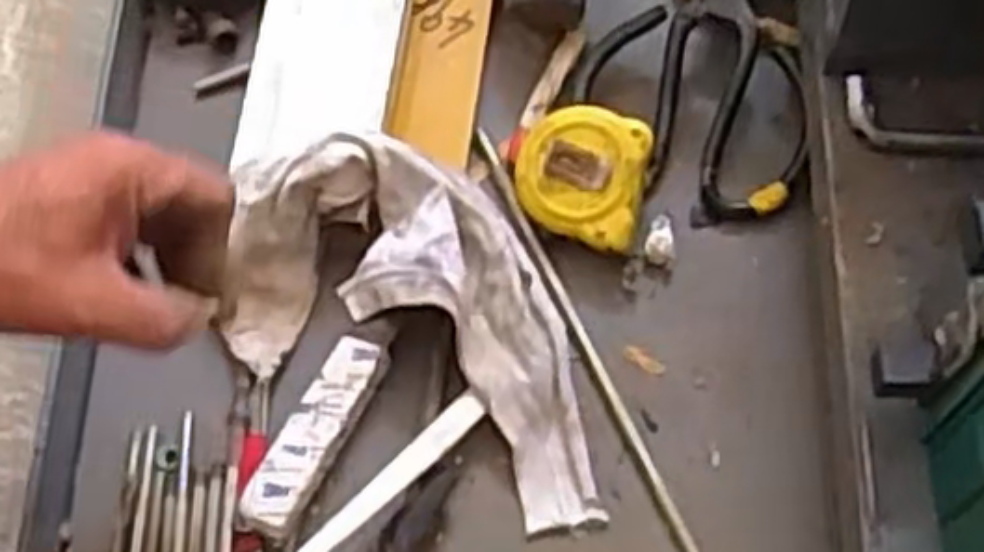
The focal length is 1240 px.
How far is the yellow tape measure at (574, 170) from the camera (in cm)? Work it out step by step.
Edges: (594, 104), (594, 252)
Physical span ~ 7.7 cm
Span in pixels = 252 - 104 = 148 px
Depth = focal length * physical span / span in pixels = 1240 * 7.7 / 148 = 64.5 cm
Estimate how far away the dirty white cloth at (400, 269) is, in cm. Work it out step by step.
Edges: (238, 174), (605, 518)
Physical span ~ 25.1 cm
Span in pixels = sqrt((605 - 238)**2 + (518 - 174)**2) = 503 px
Depth = focal length * physical span / span in pixels = 1240 * 25.1 / 503 = 61.9 cm
